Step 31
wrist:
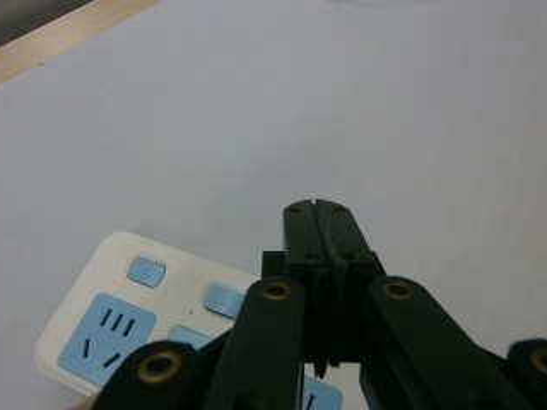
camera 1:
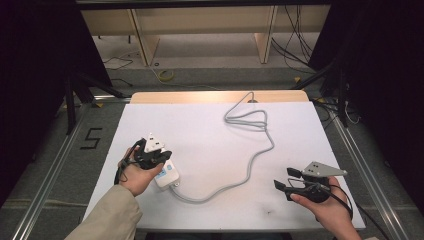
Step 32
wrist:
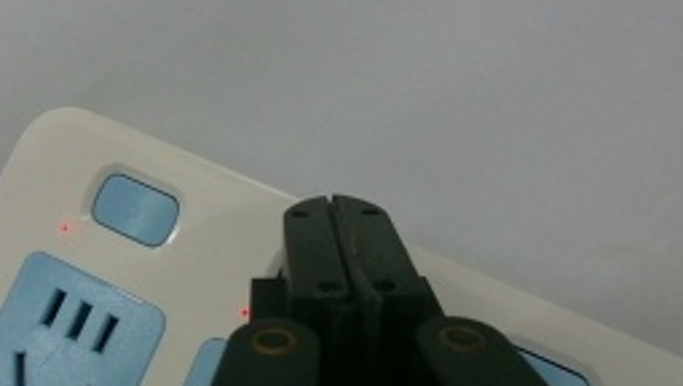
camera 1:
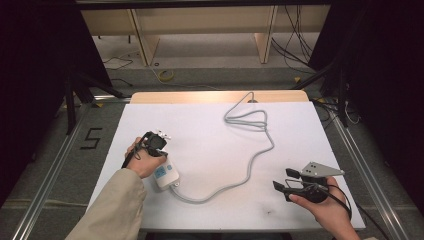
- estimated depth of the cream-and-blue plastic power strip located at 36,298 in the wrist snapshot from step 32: 11.4 cm.
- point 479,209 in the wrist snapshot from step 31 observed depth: 20.2 cm.
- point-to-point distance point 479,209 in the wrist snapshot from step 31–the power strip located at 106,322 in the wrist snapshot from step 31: 19.9 cm.
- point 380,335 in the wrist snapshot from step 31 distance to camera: 6.6 cm.
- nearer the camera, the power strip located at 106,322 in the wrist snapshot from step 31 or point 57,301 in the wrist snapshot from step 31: The power strip located at 106,322 in the wrist snapshot from step 31.
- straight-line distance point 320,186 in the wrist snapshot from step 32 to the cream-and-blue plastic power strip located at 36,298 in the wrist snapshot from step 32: 7.0 cm.
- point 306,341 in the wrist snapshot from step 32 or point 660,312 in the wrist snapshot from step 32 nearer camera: Point 306,341 in the wrist snapshot from step 32.
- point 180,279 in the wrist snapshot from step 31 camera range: 17.5 cm.
